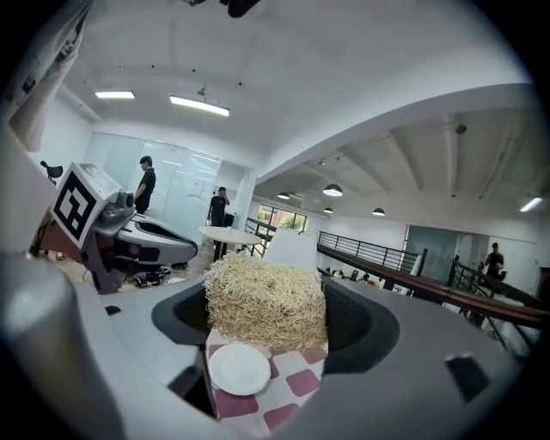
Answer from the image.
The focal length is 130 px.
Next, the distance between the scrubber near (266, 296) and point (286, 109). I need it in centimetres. I get 346.6cm.
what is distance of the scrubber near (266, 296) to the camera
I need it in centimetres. Somewhere near 6.1cm.
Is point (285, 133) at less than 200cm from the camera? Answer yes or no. no
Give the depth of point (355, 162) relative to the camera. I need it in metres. About 3.803m from the camera.
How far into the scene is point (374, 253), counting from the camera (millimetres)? 5087mm from the camera.
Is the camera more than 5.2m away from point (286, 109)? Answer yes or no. no
